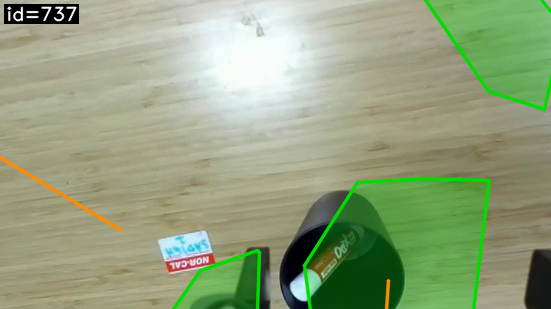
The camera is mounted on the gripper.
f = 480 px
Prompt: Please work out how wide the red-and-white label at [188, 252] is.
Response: About 5.0 cm

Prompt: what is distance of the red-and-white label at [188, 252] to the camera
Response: About 47.0 cm

